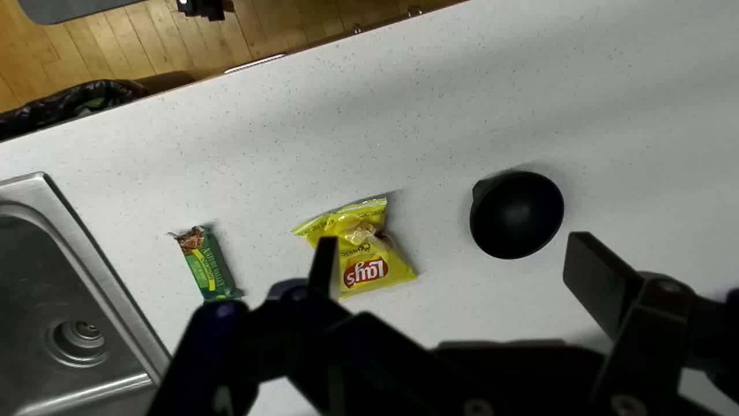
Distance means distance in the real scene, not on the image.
* **distance the spot at pixel x=231, y=398 to the spot at pixel x=704, y=51:** 0.678 meters
* **measured depth of the spot at pixel x=314, y=205:** 0.567 meters
* **the spot at pixel x=458, y=73 depth estimate:** 0.515 meters
* **spatial distance the spot at pixel x=216, y=93 to the spot at pixel x=314, y=205:** 0.182 meters
* **viewer distance to the spot at pixel x=518, y=266:** 0.646 meters
* **the spot at pixel x=598, y=306/the spot at pixel x=704, y=51 farther from lens:** the spot at pixel x=704, y=51
* **the spot at pixel x=231, y=398/the spot at pixel x=216, y=93 closer to camera:** the spot at pixel x=231, y=398
